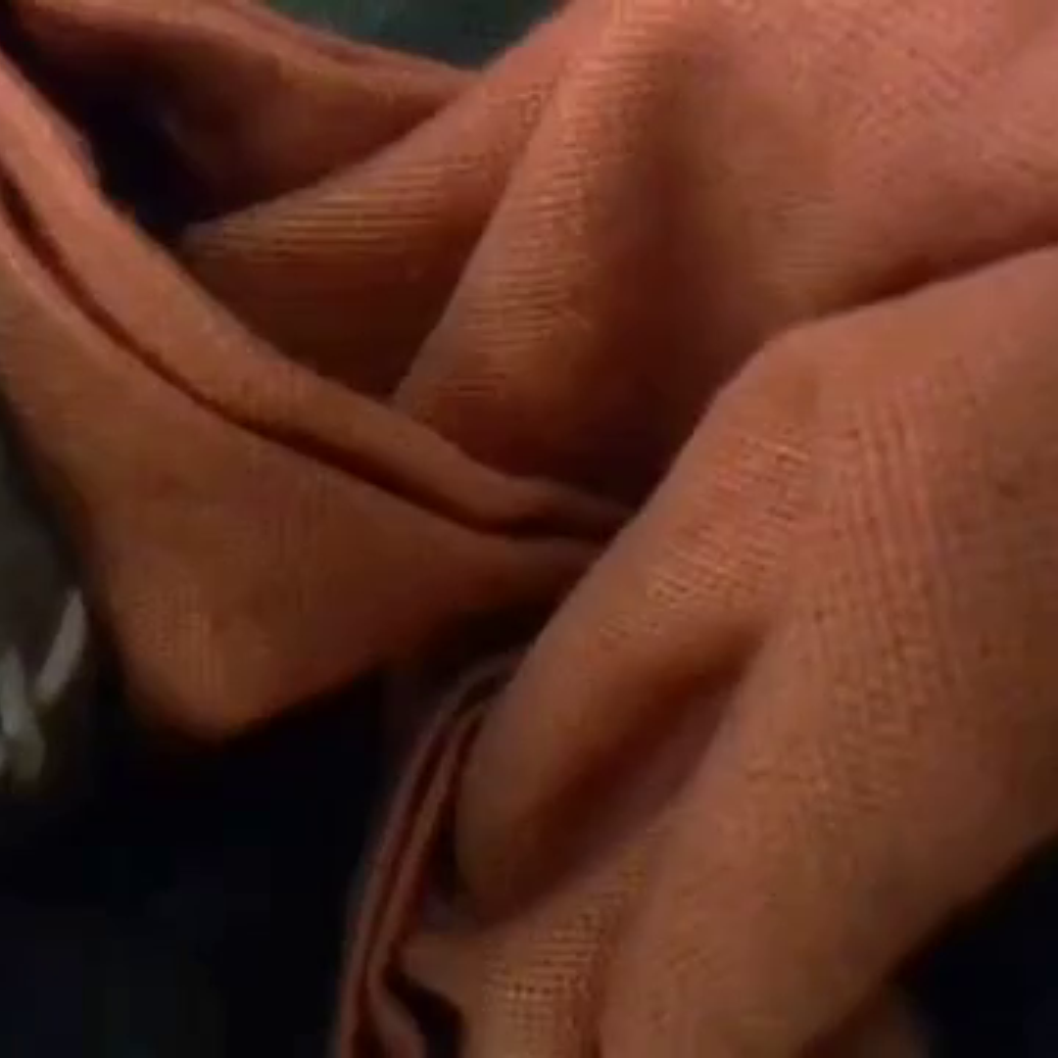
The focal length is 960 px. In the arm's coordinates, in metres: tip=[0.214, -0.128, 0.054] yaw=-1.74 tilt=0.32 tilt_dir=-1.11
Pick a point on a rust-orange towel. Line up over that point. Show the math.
Rust-orange towel: pixel (1056, 333)
Going straight down, the gripper lands at: (602, 703)
Error right in the image ~ 0.010 m
Error up in the image ~ 0.039 m
Image right, in the arm's axes = (cos(yaw), sin(yaw)) = (cos(-1.74), sin(-1.74)) = (-0.168, -0.986)
Image up, in the arm's axes = (-sin(yaw), cos(yaw)) = (0.986, -0.168)
Move = error right * image right + error up * image up = 0.010 * (-0.168, -0.986) + 0.039 * (0.986, -0.168) = (0.037, -0.016) m
Goal = tip + move = (0.214, -0.128) + (0.037, -0.016) = (0.251, -0.144) m
Length of the move = sqrt(0.037**2 + (-0.016)**2) = 0.040 m
Lined up to begin with (within 0.02 m)? 0.040 >= 0.02, so no
